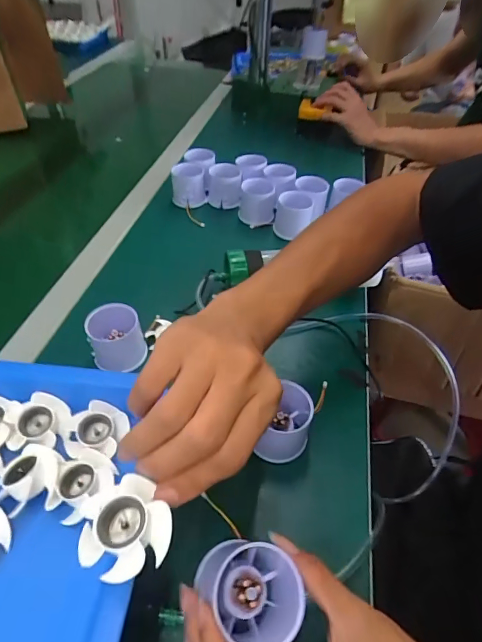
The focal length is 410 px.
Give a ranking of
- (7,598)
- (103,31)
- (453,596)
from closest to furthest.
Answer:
(7,598)
(453,596)
(103,31)

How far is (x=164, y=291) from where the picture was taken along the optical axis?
535mm

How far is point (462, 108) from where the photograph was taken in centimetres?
187.1

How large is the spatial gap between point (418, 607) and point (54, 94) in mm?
1319

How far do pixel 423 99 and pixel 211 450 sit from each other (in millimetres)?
2284

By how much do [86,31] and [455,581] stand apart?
1.890 m

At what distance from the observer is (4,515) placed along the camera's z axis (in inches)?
9.85

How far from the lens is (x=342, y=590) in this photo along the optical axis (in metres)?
0.235

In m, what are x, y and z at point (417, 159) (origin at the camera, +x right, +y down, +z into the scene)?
(0.342, -0.313, 0.784)

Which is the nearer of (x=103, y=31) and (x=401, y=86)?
(x=401, y=86)

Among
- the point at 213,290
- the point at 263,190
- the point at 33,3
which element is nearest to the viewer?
the point at 213,290

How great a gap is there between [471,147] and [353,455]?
0.661 m

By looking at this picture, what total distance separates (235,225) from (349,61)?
0.711 m

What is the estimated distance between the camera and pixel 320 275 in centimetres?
32.3

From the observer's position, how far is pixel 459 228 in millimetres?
321

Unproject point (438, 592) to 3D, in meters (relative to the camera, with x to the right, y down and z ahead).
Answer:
(0.184, 0.254, 0.380)

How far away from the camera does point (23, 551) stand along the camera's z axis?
0.244 m

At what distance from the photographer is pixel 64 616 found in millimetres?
225

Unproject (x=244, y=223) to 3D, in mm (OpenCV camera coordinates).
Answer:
(5, -151, 626)

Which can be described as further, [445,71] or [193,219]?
[445,71]

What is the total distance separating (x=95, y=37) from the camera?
1.498 meters
